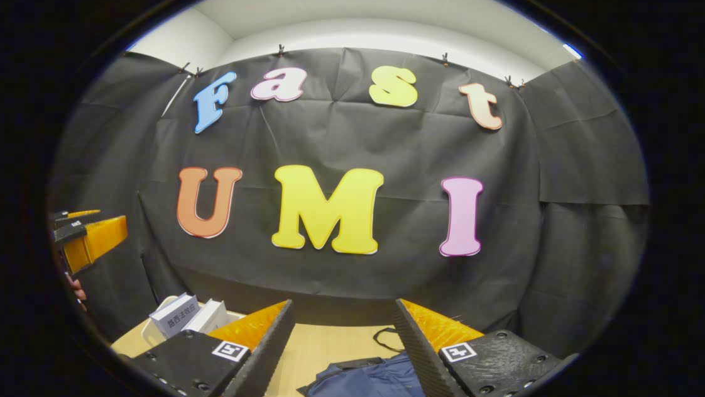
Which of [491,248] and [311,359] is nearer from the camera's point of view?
[311,359]

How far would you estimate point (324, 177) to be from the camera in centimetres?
68.7

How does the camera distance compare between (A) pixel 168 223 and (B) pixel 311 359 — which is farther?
(A) pixel 168 223

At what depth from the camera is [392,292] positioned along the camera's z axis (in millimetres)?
619

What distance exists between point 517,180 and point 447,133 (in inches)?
14.34

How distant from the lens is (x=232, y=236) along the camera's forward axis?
0.65 meters

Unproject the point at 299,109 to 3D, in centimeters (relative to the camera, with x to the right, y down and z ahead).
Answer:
(-19.6, -39.7, 72.0)

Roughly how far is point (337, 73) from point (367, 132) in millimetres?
370

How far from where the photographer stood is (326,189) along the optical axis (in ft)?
2.24

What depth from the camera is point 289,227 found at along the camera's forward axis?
663 mm

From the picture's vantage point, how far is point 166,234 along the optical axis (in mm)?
609

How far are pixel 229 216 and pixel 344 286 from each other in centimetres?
50.6

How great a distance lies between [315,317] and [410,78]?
1.15m

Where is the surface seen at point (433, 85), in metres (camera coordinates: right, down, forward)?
(0.347, -0.566, 0.727)

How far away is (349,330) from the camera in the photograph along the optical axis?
633mm

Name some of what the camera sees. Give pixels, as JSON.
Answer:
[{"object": "schoolbag", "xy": [365, 391]}]

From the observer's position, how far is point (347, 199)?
0.67 metres
